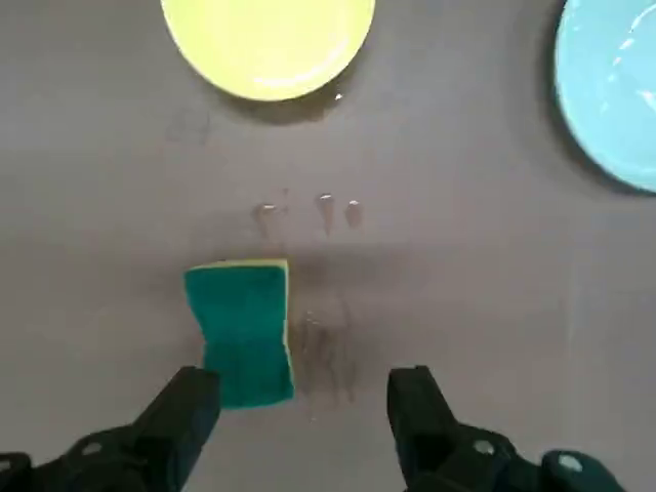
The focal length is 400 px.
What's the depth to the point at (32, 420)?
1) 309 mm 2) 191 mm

1) 309 mm

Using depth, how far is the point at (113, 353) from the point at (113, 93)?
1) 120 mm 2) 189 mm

2) 189 mm

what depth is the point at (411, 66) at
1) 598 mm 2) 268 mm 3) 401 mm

2) 268 mm

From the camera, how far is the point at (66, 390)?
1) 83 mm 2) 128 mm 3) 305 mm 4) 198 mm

3) 305 mm

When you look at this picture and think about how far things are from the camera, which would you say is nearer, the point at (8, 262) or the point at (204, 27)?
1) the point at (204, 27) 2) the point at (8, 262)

1) the point at (204, 27)

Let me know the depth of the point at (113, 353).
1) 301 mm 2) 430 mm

1) 301 mm

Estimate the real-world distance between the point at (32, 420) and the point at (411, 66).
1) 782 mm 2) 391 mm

2) 391 mm

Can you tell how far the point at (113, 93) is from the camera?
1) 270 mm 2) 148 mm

1) 270 mm

